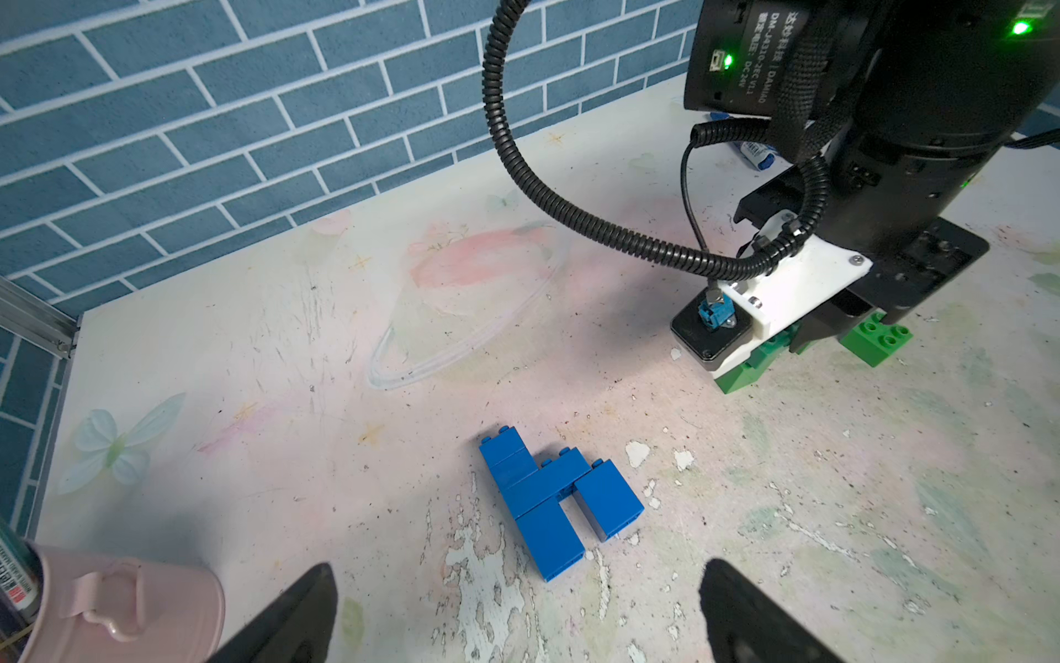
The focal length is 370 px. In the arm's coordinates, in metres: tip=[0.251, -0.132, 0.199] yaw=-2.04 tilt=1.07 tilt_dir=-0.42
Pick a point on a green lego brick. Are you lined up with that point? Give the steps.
Green lego brick: at (874, 339)
Spot straight below the gripper: (541, 602)
Offset right in the picture ≈ 0.282 m
Offset up in the picture ≈ 0.171 m
Picture right, in the arm's axes = (cos(yaw), sin(yaw)) = (cos(-2.04), sin(-2.04)) = (-0.452, -0.892)
Picture up, in the arm's axes = (-sin(yaw), cos(yaw)) = (0.892, -0.452)
Move = offset right × picture right + offset up × picture up = 0.282 × (-0.452, -0.892) + 0.171 × (0.892, -0.452) = (0.025, -0.329) m
New position = tip + move = (0.251, -0.132) + (0.025, -0.329) = (0.276, -0.461) m
Length of the move = √(0.025² + (-0.329)²) = 0.330 m
Lined up (within 0.02 m)? 0.330 ≥ 0.02, so no
